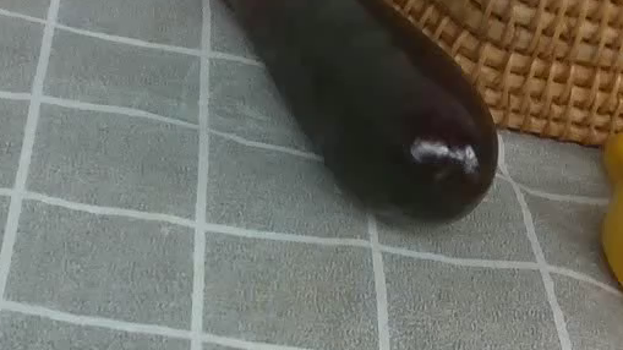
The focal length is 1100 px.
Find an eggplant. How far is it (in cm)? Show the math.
Location: (381, 98)
Edges: (274, 84), (390, 6)
Size in the image = sqrt((390 - 274)^2 + (84 - 6)^2) = 140 px
Actual size ≈ 4.0 cm
Depth = focal length * actual size / size in the image = 1100 * 4.0 / 140 = 31.4 cm
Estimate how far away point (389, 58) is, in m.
0.303
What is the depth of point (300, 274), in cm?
30.0
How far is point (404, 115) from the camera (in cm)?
28.9
